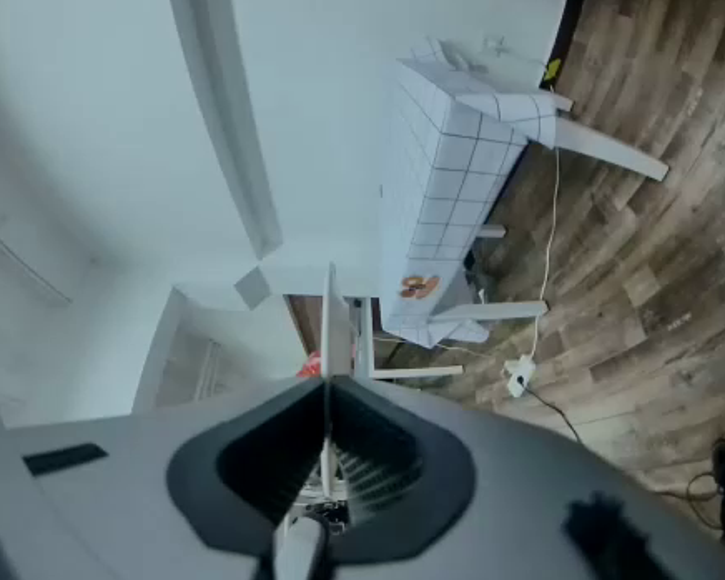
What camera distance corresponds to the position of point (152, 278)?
4.439 feet

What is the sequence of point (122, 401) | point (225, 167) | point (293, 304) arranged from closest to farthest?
point (225, 167) → point (122, 401) → point (293, 304)

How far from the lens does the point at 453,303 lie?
921 millimetres

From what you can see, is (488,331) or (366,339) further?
(366,339)

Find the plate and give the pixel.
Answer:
[330,316]

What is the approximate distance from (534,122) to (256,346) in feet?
10.423

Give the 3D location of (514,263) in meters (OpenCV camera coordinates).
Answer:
(0.729, -0.106, 1.126)

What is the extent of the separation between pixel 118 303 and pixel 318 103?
1767 mm

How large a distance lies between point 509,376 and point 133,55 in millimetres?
2022

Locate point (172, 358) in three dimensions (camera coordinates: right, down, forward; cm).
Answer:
(-233.6, 94.7, 265.5)

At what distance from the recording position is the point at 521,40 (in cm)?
51.8

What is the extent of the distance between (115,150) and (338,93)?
3.212 ft

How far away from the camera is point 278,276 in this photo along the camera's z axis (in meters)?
1.460

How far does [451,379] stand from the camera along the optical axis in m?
1.875

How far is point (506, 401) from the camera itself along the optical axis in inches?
47.63

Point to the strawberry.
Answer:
[310,366]

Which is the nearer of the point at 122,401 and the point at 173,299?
the point at 122,401

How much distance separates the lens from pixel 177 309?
1.408m

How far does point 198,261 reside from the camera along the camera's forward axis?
1.349m
